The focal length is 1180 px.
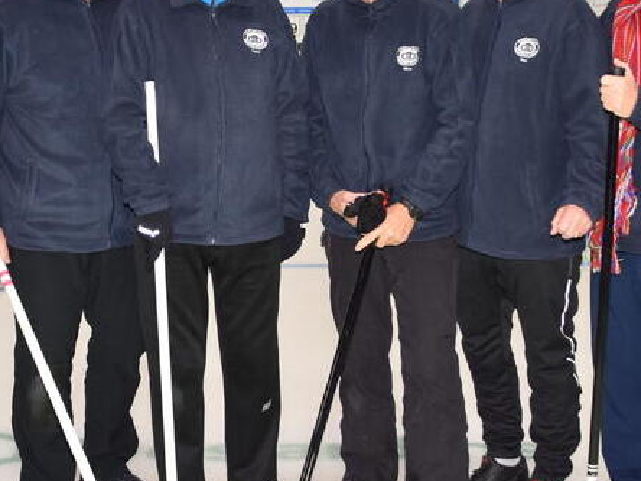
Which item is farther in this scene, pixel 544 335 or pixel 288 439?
pixel 288 439

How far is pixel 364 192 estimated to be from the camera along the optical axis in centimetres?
308

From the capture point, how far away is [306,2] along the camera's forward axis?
1089 inches

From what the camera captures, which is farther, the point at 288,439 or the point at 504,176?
the point at 288,439

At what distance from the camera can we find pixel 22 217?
2.98 metres

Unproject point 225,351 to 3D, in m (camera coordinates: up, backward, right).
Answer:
(-0.29, -3.11, -0.25)

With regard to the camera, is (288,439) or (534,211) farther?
(288,439)

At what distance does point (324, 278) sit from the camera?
6.51 metres

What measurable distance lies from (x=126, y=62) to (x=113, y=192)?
0.37m

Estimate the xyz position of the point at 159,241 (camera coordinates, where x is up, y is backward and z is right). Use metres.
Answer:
(0.00, -2.83, -0.39)

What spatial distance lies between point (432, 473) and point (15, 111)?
1417 millimetres

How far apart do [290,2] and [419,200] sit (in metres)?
25.4

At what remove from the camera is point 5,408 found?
4.15 meters

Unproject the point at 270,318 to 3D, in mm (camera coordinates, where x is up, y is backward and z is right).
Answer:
(-205, -3106, -132)

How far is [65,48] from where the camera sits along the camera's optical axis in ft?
9.71

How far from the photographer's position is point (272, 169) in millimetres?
3012

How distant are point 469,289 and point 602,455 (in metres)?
0.63

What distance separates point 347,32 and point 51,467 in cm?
138

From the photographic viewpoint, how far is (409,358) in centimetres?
309

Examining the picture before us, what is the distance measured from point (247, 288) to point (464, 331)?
0.65 metres

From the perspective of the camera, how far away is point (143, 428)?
400 cm
